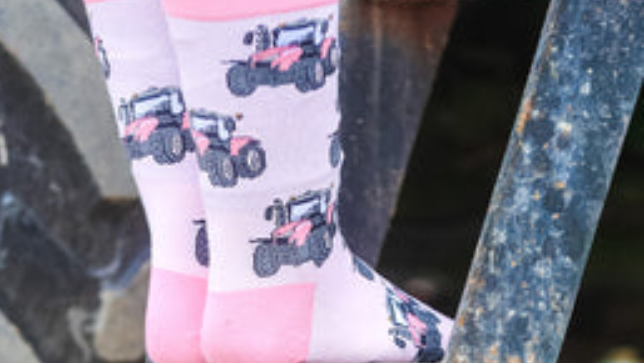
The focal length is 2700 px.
Estimate how far from the lens the tractor print sock located at (149,126) is.
1) 0.81 metres 2) 1.70 metres 3) 7.52 metres 4) 3.57 metres
2)
Estimate how far from the lens the pink heel of sock located at (256,331) is.
1) 0.85 metres 2) 0.44 metres 3) 1.65 metres 4) 0.22 metres
3)
Estimate how far from the lens point (179,156) is.
1) 4.46 metres 2) 1.70 metres 3) 2.75 metres 4) 1.05 metres
2)
Estimate how far from the lens point (166,91) is.
1) 0.97 metres 2) 2.97 metres 3) 1.70 metres
3)
Estimate how far from the lens point (392,311) is.
1) 1.70 metres 2) 0.96 metres 3) 3.00 metres
1)
